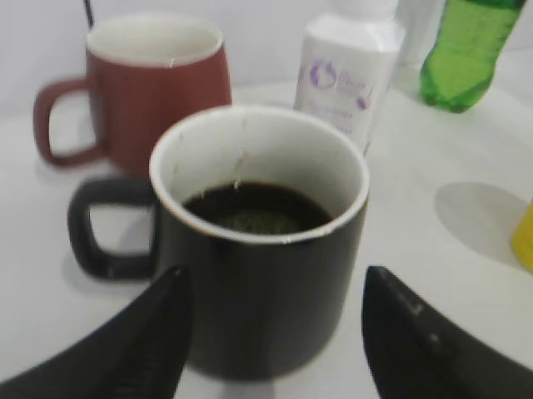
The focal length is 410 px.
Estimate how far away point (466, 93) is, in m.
0.360
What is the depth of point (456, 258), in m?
0.237
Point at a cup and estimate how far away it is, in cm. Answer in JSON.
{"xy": [158, 66], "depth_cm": 21.5}
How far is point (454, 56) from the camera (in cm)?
34.9
